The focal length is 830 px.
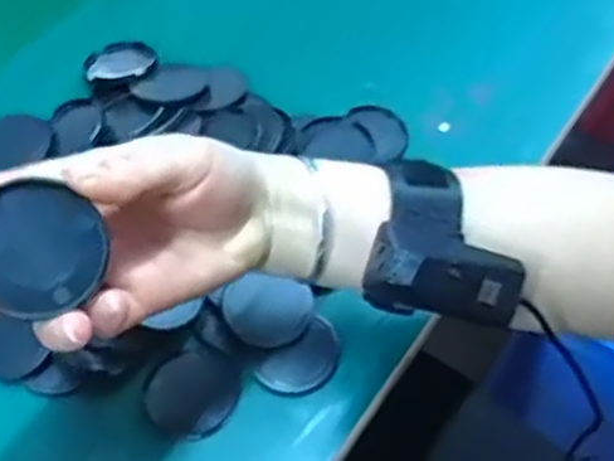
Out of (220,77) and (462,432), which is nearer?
(220,77)

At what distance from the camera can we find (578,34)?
5.004ft

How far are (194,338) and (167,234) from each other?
127mm

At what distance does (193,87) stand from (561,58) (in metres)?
1.155

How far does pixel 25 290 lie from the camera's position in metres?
0.298

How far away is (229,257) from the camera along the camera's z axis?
362 millimetres

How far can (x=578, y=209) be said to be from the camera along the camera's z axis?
0.399m

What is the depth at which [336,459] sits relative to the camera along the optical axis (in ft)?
1.410

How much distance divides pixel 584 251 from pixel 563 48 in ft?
4.080

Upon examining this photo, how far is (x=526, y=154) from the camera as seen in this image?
1.731 m

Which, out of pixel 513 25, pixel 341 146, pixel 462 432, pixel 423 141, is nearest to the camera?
pixel 341 146

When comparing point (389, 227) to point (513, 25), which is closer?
point (389, 227)

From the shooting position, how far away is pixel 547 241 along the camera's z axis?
38.9 cm

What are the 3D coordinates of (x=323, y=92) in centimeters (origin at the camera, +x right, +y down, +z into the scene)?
(3.1, -24.8, 149.8)

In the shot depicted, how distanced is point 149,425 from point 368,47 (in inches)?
42.26

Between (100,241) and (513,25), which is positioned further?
(513,25)

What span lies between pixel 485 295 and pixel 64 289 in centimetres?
17.6

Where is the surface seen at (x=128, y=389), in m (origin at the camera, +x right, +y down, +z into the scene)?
(-0.095, 0.085, 0.443)

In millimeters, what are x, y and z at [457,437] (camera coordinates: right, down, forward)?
(124, 171, 685)

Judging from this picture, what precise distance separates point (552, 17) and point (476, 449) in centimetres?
100.7

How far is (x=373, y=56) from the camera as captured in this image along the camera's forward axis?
4.756 ft

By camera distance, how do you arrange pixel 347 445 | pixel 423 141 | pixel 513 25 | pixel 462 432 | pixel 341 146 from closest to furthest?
pixel 347 445 → pixel 341 146 → pixel 462 432 → pixel 513 25 → pixel 423 141

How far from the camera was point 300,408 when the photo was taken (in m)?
0.448
